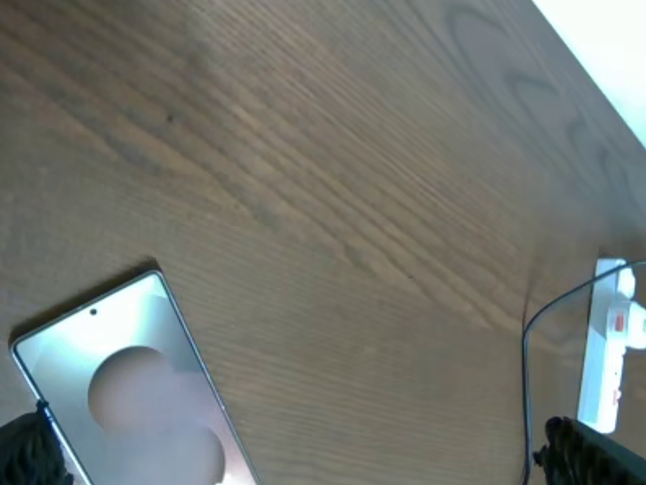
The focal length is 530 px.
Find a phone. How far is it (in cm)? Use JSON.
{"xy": [111, 363], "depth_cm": 26.0}
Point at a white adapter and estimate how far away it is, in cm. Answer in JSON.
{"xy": [622, 331], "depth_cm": 59.2}
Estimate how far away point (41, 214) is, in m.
0.248
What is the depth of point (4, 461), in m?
0.076
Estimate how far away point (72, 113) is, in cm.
25.7
